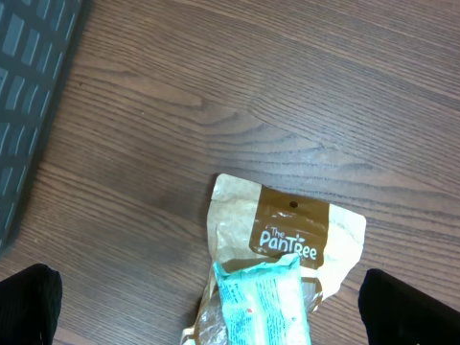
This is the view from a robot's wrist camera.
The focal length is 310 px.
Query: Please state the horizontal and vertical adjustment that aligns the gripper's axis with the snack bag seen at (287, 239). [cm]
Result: right: 7.4, down: 10.4
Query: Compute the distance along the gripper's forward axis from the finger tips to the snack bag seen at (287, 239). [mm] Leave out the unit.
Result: 155
